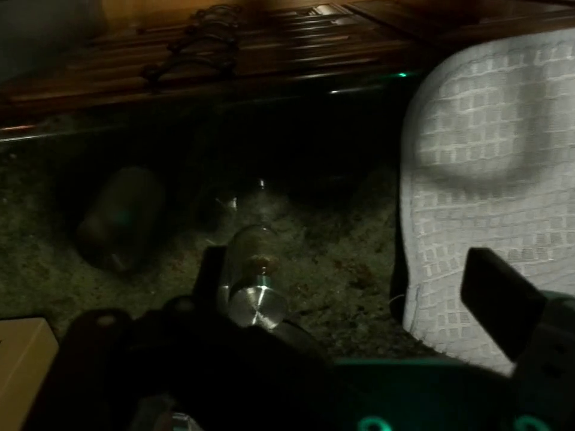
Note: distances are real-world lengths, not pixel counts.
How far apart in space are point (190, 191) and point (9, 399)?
229 millimetres

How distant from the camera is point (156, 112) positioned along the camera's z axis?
34.0 centimetres

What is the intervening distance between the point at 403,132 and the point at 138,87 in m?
0.239

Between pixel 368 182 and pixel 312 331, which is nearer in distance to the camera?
pixel 368 182

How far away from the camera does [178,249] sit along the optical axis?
397 mm

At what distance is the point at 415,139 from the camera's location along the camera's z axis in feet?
1.154

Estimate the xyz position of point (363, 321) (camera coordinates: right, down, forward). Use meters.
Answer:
(0.076, 0.107, 0.449)

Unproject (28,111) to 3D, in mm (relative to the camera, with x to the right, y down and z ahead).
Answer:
(-219, -89, 360)

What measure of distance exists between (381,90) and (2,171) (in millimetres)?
314

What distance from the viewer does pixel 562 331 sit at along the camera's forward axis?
10.3 cm

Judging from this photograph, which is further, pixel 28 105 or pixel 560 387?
pixel 28 105

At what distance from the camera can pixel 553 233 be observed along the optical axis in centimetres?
39.9

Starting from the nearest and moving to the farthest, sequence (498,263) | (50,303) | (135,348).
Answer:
1. (135,348)
2. (498,263)
3. (50,303)

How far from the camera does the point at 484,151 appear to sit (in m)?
0.360

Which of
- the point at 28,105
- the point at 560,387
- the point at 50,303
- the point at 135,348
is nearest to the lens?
the point at 560,387

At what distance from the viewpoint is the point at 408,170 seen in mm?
364

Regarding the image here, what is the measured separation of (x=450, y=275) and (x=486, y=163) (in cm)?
10.5

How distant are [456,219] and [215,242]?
0.211 meters

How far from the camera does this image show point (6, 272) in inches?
15.72

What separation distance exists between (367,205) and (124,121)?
8.38 inches

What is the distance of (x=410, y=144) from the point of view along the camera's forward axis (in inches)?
13.95

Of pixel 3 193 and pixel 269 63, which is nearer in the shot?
pixel 3 193

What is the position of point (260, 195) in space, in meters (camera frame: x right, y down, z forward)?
(-0.024, -0.017, 0.375)
